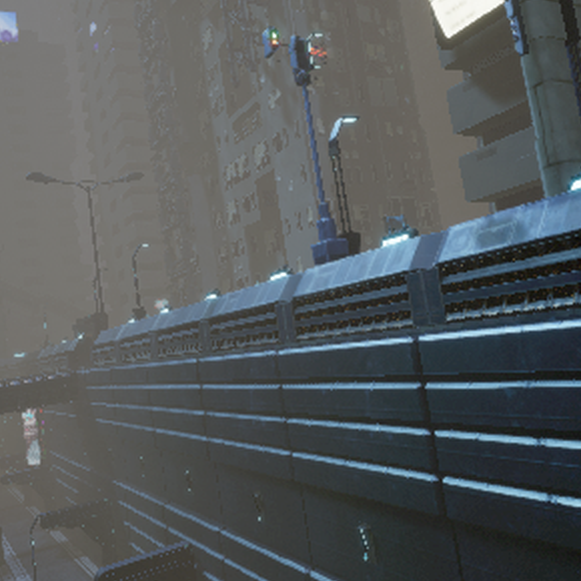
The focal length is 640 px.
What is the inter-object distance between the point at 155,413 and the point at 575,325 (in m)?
21.4

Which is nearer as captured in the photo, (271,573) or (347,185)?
(271,573)

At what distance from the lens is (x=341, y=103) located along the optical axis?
45987 millimetres

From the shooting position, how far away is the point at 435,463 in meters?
13.2

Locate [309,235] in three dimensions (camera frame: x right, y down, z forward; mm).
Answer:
(1298, -3788, 42578)

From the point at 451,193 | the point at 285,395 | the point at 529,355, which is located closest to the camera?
the point at 529,355

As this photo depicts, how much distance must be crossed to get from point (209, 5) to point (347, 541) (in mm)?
47824

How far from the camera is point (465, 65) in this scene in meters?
27.3

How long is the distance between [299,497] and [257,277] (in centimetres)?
3338

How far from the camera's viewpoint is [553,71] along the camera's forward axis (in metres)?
13.1

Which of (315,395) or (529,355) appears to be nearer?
(529,355)

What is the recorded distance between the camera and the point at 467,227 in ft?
42.4

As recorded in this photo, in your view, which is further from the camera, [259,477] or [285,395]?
[259,477]

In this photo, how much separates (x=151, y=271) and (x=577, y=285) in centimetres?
6718

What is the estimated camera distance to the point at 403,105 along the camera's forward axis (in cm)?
4883

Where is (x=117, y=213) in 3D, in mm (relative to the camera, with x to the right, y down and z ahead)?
(-21535, -9830, 79766)

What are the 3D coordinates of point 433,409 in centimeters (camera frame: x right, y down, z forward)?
(288, 235, 1297)

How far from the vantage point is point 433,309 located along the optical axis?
13278 millimetres

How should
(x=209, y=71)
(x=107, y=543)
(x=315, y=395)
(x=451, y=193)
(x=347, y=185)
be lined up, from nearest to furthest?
1. (x=315, y=395)
2. (x=107, y=543)
3. (x=347, y=185)
4. (x=209, y=71)
5. (x=451, y=193)

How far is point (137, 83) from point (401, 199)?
4459 cm

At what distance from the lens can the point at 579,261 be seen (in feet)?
34.5

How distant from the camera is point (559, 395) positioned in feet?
34.0

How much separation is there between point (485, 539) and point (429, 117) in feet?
228
